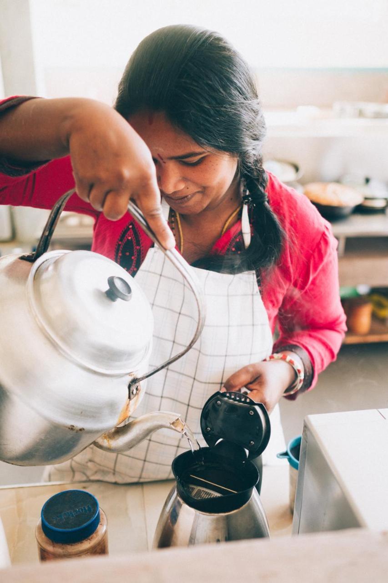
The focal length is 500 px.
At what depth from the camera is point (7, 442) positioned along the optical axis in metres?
0.53

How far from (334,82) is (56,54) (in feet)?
5.73

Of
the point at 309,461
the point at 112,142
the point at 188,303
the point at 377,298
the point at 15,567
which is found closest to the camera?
the point at 15,567

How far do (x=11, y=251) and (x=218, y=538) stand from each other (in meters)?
2.13

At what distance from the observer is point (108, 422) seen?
0.58 metres

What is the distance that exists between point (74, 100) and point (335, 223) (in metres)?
2.24

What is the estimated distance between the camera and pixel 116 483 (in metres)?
1.03

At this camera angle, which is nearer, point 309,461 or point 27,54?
point 309,461

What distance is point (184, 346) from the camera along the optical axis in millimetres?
1112

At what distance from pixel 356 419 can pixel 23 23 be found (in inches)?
91.0

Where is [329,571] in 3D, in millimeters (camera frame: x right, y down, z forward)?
(90, 186, 330)

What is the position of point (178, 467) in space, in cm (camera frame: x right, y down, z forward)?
(-2, 25, 70)

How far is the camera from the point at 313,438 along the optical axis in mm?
641

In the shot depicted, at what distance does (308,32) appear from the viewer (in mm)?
3045

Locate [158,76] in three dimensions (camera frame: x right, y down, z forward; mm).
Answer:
(-62, -378, 871)

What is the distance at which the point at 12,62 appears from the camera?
90.0 inches

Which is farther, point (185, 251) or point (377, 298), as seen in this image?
point (377, 298)

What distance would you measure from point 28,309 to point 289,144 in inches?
104

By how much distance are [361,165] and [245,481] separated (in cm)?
275

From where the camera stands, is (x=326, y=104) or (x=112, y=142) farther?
(x=326, y=104)

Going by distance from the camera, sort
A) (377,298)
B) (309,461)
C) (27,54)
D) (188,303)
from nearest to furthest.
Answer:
(309,461)
(188,303)
(27,54)
(377,298)

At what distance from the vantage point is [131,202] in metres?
0.54

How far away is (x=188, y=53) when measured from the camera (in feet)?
2.84
